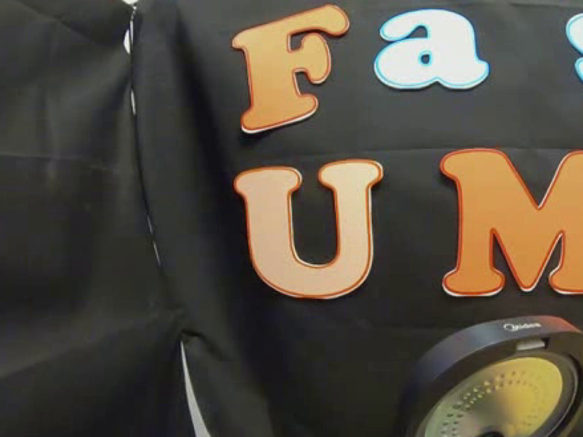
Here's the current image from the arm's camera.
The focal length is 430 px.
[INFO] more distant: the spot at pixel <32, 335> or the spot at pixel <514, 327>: the spot at pixel <32, 335>
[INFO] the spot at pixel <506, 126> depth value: 73.3cm
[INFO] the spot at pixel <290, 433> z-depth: 97.8cm
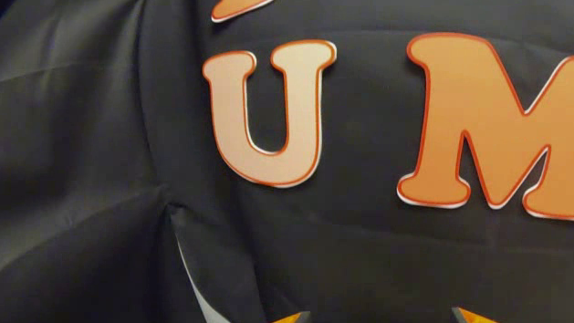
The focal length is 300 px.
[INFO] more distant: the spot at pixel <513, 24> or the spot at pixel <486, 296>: the spot at pixel <486, 296>
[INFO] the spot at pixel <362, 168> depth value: 47.7cm
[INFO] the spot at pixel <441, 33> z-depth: 35.8cm
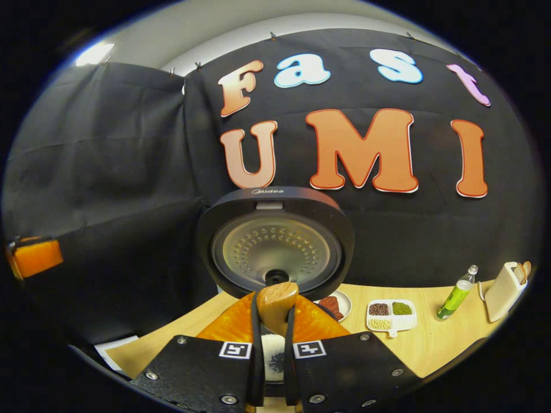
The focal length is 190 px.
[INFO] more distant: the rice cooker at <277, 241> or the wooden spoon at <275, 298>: the rice cooker
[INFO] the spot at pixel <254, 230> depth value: 24.9cm
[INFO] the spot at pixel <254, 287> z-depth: 29.7cm
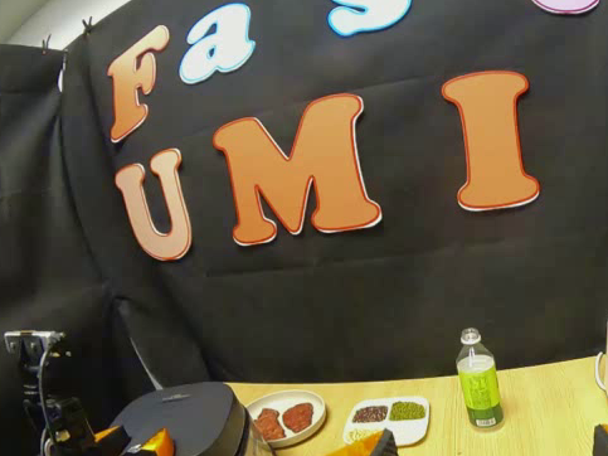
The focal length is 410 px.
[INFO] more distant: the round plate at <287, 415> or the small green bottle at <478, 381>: the round plate
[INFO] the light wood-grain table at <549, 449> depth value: 40.9cm
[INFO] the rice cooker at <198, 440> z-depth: 42.4cm
